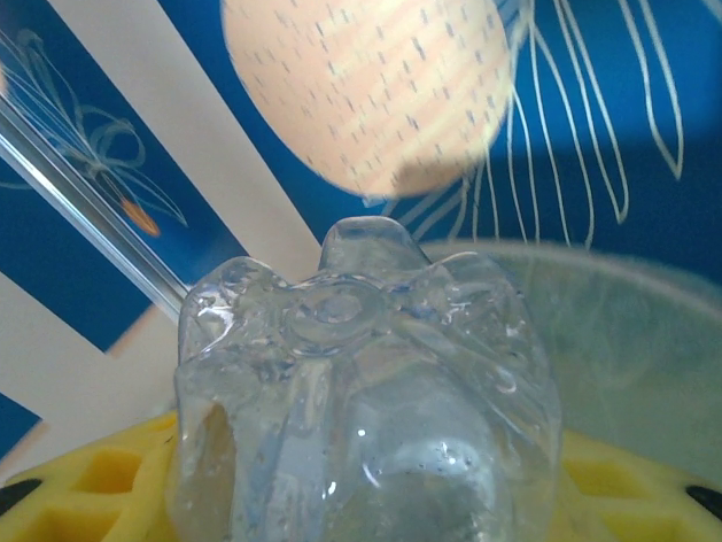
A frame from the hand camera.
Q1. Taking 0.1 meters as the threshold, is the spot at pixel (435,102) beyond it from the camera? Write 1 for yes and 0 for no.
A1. 1

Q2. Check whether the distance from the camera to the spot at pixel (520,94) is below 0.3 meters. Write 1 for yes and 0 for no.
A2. 1

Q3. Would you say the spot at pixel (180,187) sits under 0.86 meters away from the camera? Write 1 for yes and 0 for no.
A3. 1

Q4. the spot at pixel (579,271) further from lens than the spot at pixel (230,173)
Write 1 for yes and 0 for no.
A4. 0

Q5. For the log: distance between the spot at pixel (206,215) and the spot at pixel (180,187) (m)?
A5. 0.036 meters

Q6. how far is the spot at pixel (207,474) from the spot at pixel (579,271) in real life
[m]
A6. 0.147 meters

